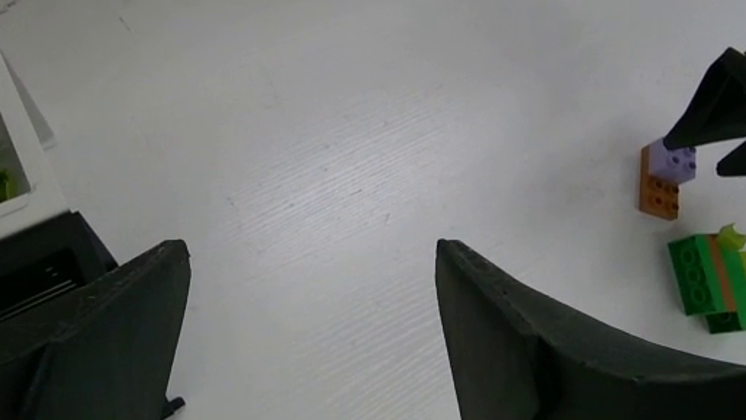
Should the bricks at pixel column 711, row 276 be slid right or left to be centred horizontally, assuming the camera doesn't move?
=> Left
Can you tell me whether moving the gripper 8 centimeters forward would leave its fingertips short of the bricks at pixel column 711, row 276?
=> Yes
